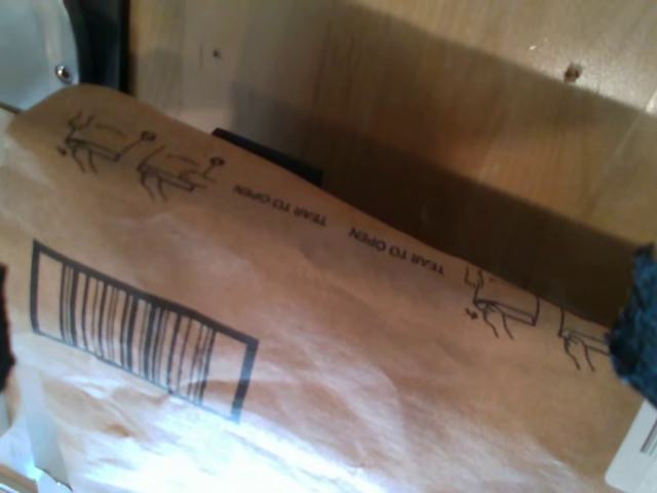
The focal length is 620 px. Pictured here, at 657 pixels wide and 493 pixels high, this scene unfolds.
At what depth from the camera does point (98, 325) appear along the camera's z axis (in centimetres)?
18.9

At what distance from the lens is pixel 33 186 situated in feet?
0.57

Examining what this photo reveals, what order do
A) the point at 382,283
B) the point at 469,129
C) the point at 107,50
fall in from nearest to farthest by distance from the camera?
the point at 382,283
the point at 469,129
the point at 107,50

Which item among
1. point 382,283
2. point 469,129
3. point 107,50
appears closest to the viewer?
point 382,283

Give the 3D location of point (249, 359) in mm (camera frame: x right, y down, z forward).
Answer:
(-21, 31, 177)

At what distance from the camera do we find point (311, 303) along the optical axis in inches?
6.47

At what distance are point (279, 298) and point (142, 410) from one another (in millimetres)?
79

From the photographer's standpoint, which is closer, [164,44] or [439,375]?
[439,375]

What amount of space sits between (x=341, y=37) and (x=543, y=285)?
12.2cm

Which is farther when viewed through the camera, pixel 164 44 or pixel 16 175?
pixel 164 44

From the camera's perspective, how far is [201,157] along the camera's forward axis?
0.17 meters

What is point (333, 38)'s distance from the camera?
8.98 inches

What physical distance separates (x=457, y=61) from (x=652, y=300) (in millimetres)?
121

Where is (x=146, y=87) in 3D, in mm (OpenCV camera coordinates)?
(-77, -70, 271)

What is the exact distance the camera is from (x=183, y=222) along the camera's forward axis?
0.547 ft

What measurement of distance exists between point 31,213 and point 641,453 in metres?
0.17

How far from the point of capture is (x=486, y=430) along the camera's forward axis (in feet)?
0.54

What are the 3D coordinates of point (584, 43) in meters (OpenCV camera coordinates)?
(0.081, -0.065, 0.198)

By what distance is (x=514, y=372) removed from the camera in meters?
0.16

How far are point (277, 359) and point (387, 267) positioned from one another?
4.1 centimetres

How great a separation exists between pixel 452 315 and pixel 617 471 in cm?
5.8

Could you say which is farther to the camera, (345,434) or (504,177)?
(504,177)

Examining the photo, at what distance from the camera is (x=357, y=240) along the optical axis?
164mm
